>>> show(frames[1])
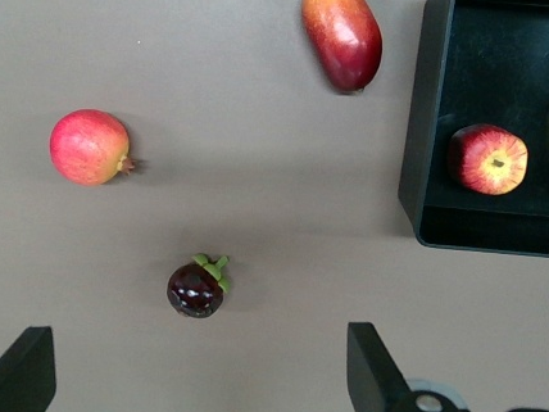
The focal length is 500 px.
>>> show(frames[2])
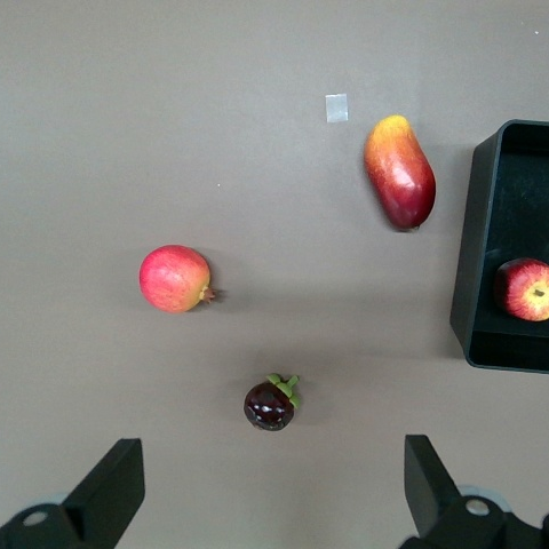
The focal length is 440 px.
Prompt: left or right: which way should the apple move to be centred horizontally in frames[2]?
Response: left

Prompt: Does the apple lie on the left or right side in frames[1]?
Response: right

